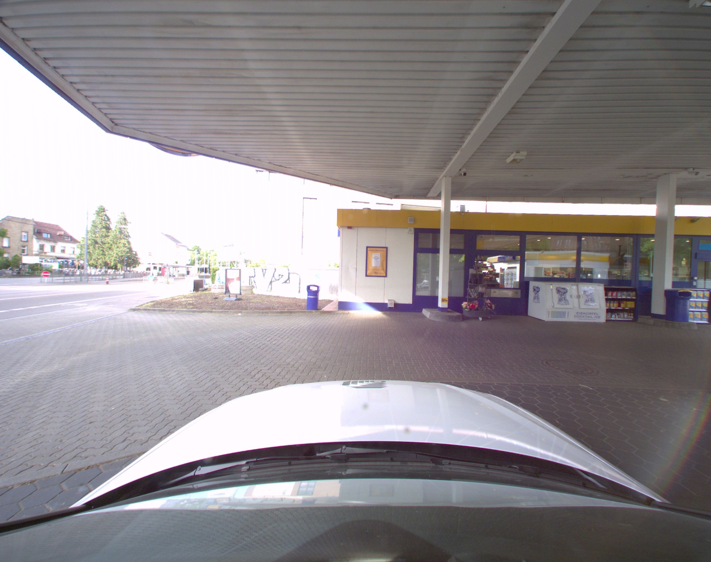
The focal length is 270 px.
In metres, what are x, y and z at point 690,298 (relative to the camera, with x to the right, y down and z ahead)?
(10.64, 0.61, 8.57)

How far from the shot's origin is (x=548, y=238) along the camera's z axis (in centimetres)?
1013

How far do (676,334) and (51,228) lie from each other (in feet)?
356

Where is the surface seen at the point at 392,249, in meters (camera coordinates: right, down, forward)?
(1.12, -1.05, 9.34)

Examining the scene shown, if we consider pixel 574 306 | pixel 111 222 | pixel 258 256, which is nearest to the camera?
pixel 574 306

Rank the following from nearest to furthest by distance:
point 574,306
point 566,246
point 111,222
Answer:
1. point 574,306
2. point 566,246
3. point 111,222

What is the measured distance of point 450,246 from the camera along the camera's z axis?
367 inches

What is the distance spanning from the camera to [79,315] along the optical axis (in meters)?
10.2

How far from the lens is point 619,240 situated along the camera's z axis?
34.1 ft

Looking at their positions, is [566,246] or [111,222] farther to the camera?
[111,222]

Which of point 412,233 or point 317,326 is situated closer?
point 317,326

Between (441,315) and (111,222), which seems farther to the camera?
(111,222)

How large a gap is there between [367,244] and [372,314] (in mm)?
2415

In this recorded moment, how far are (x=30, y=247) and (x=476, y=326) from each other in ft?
315

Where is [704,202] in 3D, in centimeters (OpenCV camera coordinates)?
(1347, -295, 1041)

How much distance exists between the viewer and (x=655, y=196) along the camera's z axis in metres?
8.43

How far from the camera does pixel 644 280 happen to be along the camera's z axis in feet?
29.8

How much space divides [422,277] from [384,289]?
1.41 m

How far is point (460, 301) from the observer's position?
30.5 feet

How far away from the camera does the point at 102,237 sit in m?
63.1

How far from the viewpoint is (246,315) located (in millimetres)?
9262

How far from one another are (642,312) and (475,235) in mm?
6223

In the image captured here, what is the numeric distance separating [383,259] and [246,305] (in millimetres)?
5888
